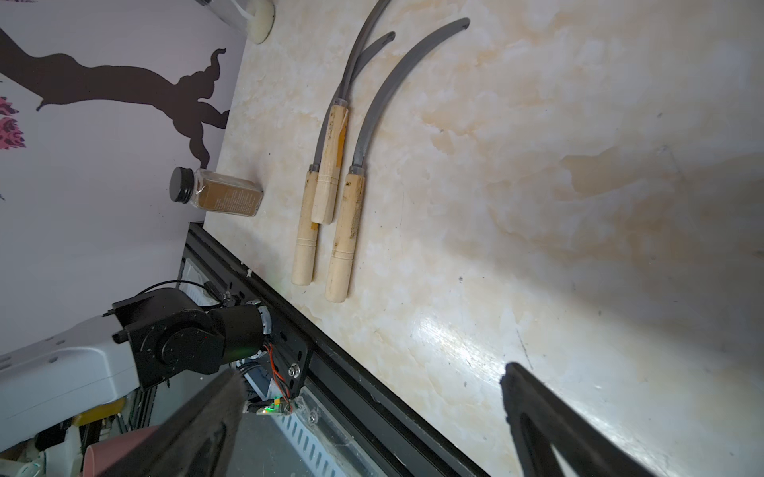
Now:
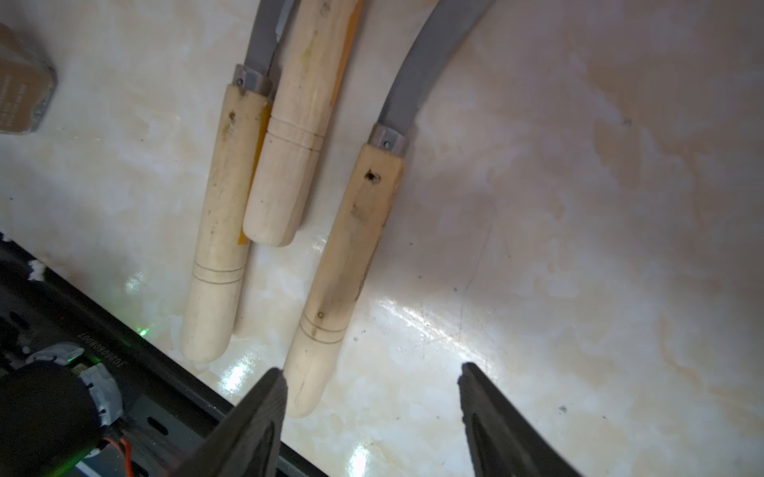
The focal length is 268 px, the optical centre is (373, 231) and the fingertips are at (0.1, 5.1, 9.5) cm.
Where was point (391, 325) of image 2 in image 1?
[373, 254]
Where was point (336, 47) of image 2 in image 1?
[334, 147]
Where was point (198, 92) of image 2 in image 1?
[301, 180]
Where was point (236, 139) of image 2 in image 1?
[309, 188]
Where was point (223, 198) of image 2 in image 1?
[305, 210]
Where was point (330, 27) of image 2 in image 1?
[331, 142]
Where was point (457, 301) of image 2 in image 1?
[397, 232]
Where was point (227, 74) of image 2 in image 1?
[307, 169]
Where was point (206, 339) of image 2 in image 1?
[299, 272]
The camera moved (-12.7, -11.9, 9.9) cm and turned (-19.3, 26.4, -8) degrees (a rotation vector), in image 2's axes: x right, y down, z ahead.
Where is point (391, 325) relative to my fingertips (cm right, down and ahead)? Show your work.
In image 1: (373, 254)
Lens distortion: small
With the camera's turn undone = (373, 254) rotated by (19.3, -26.4, 8) degrees = (240, 148)
Disparity in y = 148 - 325 = -177 px
Pixels from centre = 148 - 231 = -83 px
Depth = (focal length × move down - pixels from centre × move ahead) / disparity = (268 × (-11.9) - (-83) × 9.9) / (-177) = (-3189.2 - (-821.7)) / (-177) = -2367.5 / (-177) = 13.4 cm
Right of the camera ≈ 0.9 cm
Down from the camera ≈ 4.4 cm
Offset = (right, down, depth) - fingertips = (0.9, 4.4, 13.4) - (0.1, 5.1, 9.5) = (0.8, -0.7, 3.9) cm
Between the fingers? no
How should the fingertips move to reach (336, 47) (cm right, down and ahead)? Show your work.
In image 1: (334, 147)
Lens distortion: small
With the camera's turn undone = (334, 147) rotated by (19.3, -26.4, 8) degrees = (187, -23)
Disparity in x = 187 - 336 = -149 px
Pixels from centre = 187 - 373 = -186 px
Depth = (focal length × move right - pixels from centre × move ahead) / disparity = (268 × (-12.7) - (-186) × 9.9) / (-149) = (-3403.6 - (-1841.4)) / (-149) = -1562.2 / (-149) = 10.5 cm
Right of the camera ≈ -1.5 cm
Down from the camera ≈ -6.7 cm
Offset = (right, down, depth) - fingertips = (-1.5, -6.7, 10.5) - (0.1, 5.1, 9.5) = (-1.6, -11.8, 1.0) cm
Between the fingers? no
